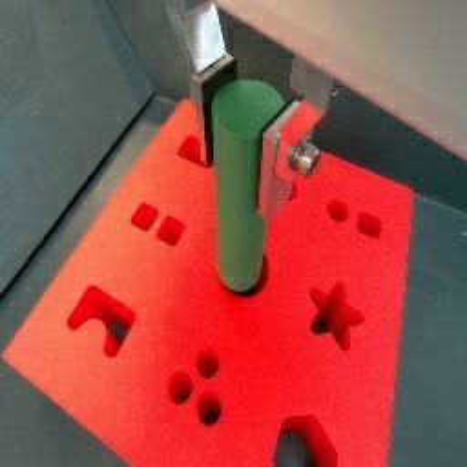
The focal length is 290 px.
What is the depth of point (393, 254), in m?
0.213
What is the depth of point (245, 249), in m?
0.161
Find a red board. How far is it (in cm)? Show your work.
Pixel: (203, 373)
Edges: (76, 250), (394, 372)
Apparent span = sqrt((394 - 76)^2 + (372 - 250)^2) = 341 px
Physical span: about 22.8 cm
Distance from the camera = focal length * physical span / apparent span = 290 * 22.8 / 341 = 19.4 cm
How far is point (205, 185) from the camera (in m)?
0.243
